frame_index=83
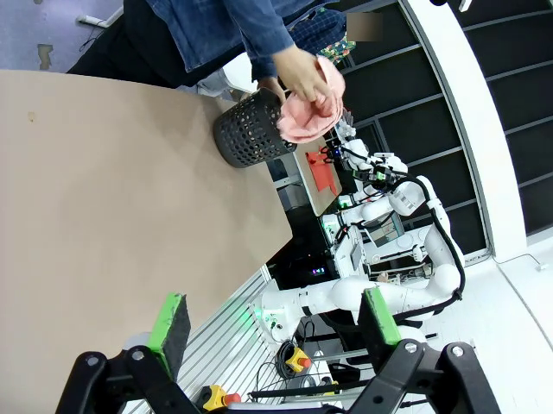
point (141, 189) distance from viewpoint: 61.5 cm
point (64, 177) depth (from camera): 44.9 cm
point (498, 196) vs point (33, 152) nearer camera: Point (33, 152)
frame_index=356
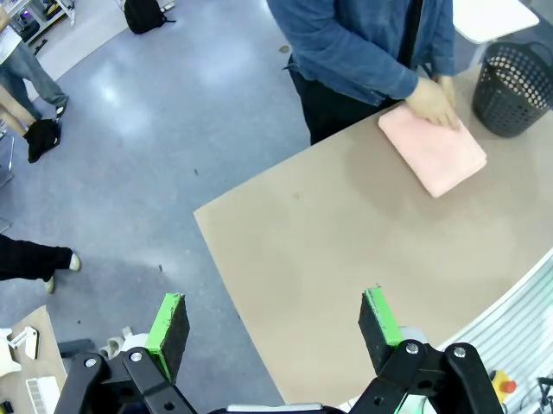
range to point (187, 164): 190.7 cm
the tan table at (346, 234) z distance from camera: 73.4 cm
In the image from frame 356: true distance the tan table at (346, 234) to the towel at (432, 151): 29.9 cm
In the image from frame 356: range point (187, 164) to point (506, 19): 192.3 cm
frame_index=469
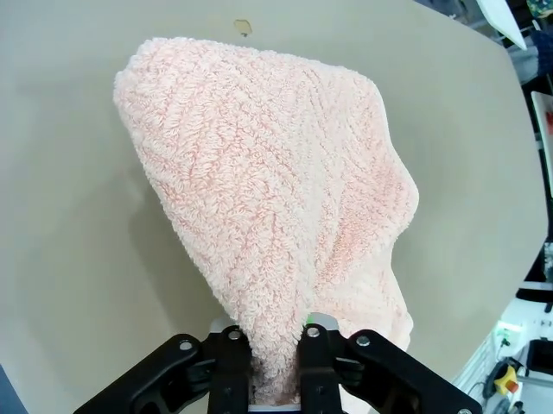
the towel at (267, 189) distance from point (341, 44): 26.6 cm
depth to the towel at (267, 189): 11.4 cm
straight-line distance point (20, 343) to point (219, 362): 16.8 cm
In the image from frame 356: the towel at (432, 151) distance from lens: 69.5 cm
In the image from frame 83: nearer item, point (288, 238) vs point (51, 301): Point (51, 301)
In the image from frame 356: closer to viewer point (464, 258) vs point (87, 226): Point (464, 258)
